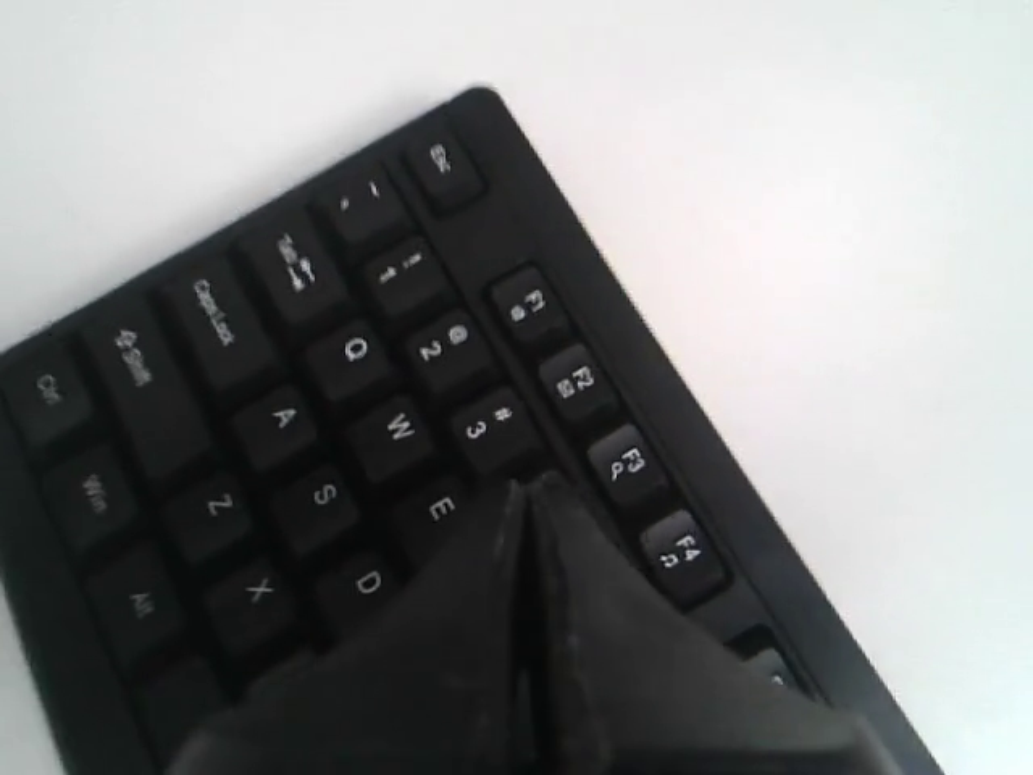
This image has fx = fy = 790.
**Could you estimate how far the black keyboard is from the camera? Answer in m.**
About 0.161 m.

